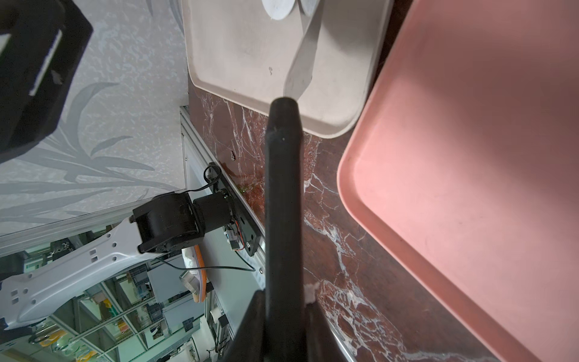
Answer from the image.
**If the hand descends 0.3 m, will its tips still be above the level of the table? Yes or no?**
No

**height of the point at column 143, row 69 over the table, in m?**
It's 0.070 m up.

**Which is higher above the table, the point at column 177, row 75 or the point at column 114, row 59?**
It's the point at column 114, row 59.

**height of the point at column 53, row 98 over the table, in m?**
It's 0.180 m up.

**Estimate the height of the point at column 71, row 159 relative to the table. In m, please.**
Its height is 0.244 m.

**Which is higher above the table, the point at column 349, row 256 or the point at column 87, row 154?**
The point at column 87, row 154 is higher.

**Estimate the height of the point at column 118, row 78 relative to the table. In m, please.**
Its height is 0.119 m.

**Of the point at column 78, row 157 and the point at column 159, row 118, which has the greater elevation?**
It's the point at column 78, row 157.

